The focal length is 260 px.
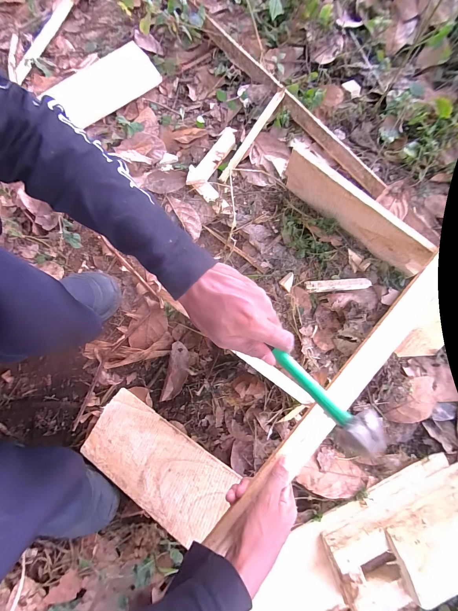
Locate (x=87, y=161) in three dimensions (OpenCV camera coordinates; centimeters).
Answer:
(-13.5, -13.6, 24.7)

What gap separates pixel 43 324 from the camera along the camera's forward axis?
1.030ft

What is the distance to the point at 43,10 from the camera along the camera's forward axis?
0.661 meters

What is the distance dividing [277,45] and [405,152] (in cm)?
42.4

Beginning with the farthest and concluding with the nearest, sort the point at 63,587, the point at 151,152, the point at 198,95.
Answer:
the point at 198,95 > the point at 151,152 > the point at 63,587

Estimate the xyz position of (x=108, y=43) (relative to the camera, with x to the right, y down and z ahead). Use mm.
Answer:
(-301, -653, 649)

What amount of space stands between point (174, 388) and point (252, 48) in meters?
0.824

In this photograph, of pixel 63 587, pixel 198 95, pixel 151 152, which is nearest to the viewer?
pixel 63 587

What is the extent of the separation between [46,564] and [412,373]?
0.684 m

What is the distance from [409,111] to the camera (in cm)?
57.2

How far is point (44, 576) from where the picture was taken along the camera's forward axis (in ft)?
1.319

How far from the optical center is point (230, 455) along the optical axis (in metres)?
0.441

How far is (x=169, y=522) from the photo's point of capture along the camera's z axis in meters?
0.397

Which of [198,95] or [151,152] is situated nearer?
[151,152]

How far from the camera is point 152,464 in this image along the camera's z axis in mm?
425

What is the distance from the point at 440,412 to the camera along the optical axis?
18.22 inches

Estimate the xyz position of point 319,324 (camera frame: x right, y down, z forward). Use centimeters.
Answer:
(17.7, 3.7, 50.5)

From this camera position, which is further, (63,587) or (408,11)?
(408,11)

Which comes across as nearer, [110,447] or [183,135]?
[110,447]

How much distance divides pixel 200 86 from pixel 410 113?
486mm

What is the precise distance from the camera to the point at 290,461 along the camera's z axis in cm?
33.8

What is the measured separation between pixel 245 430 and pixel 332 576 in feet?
0.767

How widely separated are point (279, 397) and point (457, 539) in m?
0.293
